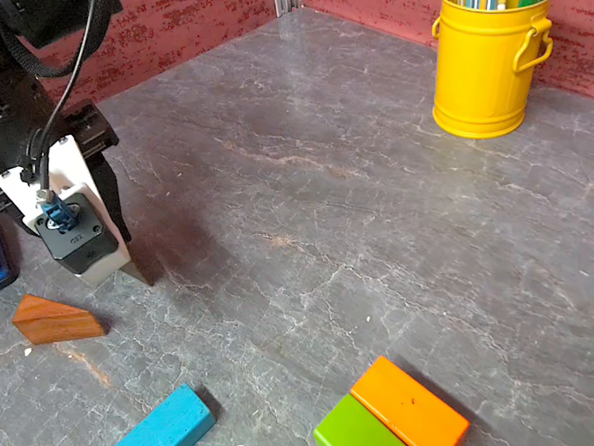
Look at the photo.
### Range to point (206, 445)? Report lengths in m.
about 0.265 meters

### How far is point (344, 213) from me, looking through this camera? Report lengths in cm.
about 39.4 centimeters

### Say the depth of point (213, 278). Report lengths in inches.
about 14.3 inches

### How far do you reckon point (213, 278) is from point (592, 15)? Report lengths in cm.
about 44.8 centimeters

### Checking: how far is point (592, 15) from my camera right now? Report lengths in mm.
about 447 millimeters

